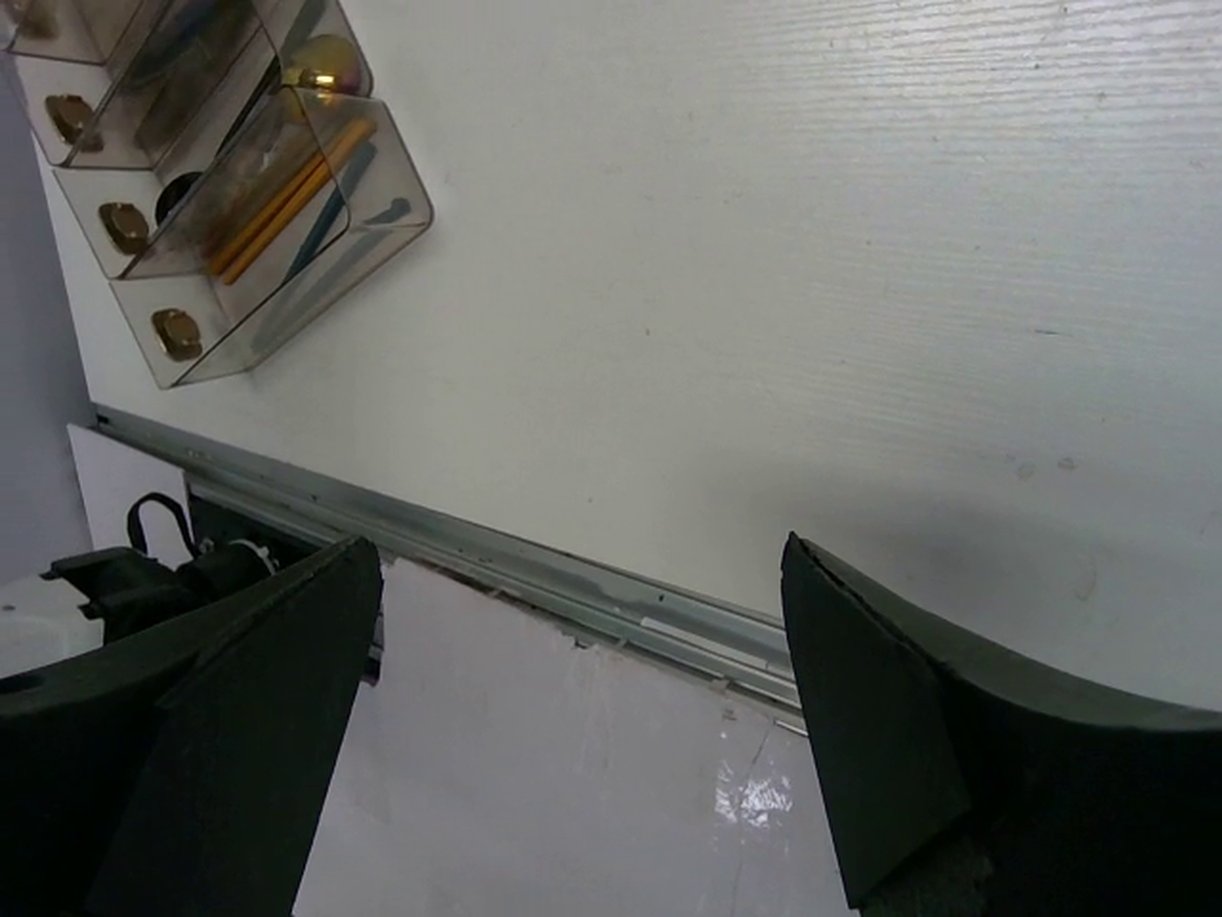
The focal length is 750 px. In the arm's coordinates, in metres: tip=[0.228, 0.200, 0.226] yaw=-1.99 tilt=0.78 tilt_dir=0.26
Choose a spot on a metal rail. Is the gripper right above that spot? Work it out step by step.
Metal rail: pixel (573, 581)
Going straight down, the gripper lands at: (860, 383)
Error right in the picture ≈ -0.159 m
Error up in the picture ≈ -0.140 m
Picture right, in the arm's axes = (cos(yaw), sin(yaw)) = (cos(-1.99), sin(-1.99)) = (-0.407, -0.913)
Picture up, in the arm's axes = (-sin(yaw), cos(yaw)) = (0.913, -0.407)
Move = error right × picture right + error up × picture up = -0.159 × (-0.407, -0.913) + (-0.140) × (0.913, -0.407) = (-0.063, 0.202) m
Goal = tip + move = (0.228, 0.200) + (-0.063, 0.202) = (0.165, 0.402) m
Length of the move = √((-0.063)² + 0.202²) = 0.212 m
Lined up (within 0.02 m)? 0.212 ≥ 0.02, so no
